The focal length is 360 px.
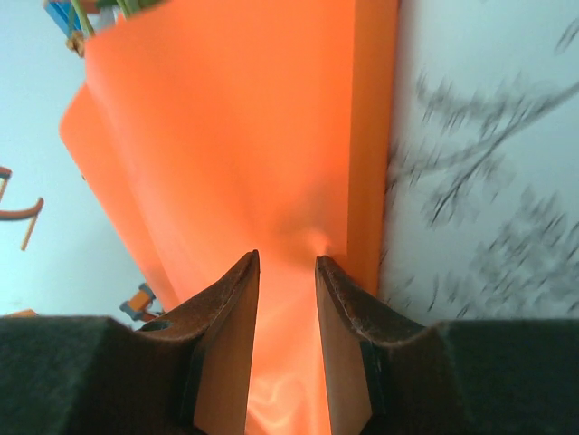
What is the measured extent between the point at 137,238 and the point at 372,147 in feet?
0.81

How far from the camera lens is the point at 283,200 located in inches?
5.76

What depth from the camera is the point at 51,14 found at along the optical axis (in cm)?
59.9

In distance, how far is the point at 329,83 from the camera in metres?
0.11

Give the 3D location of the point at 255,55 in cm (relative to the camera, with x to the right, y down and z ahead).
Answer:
(-1.3, -6.0, 13.2)

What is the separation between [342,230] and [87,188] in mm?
691

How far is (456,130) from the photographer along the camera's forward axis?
0.09 m

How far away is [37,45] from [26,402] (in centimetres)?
76.4

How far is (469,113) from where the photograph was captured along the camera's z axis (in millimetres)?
82

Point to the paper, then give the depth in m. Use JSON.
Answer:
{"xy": [244, 136], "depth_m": 0.152}

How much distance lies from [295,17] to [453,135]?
65 mm

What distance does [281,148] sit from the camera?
13.8cm

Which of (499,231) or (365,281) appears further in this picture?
(365,281)

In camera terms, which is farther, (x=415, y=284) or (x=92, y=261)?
(x=92, y=261)

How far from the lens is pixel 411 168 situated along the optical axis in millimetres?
100

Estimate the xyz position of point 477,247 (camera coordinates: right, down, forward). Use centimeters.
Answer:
(4.6, 0.8, 8.7)

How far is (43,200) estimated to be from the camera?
0.65 metres

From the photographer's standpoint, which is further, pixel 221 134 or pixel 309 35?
pixel 221 134
